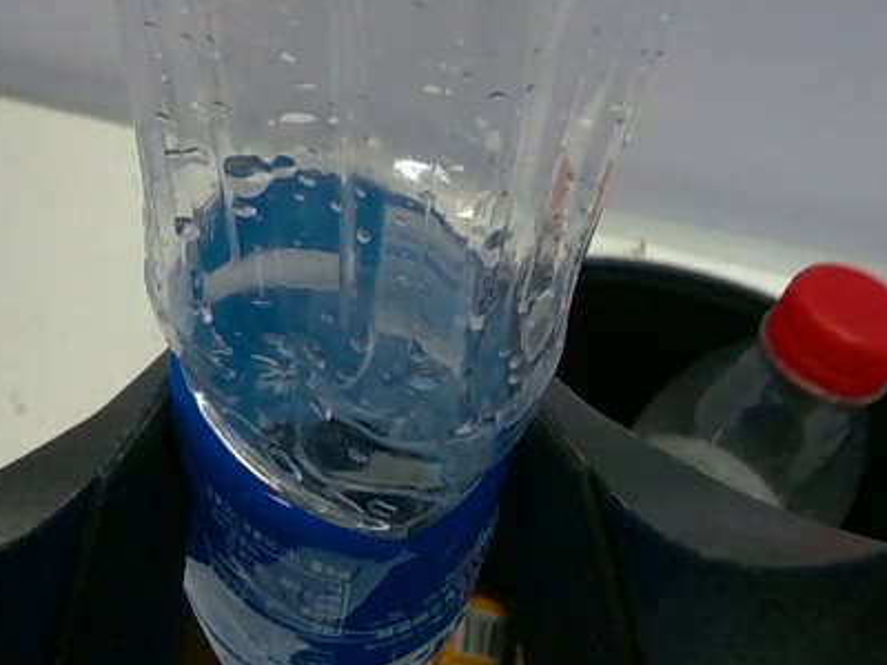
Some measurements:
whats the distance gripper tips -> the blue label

4.8 cm.

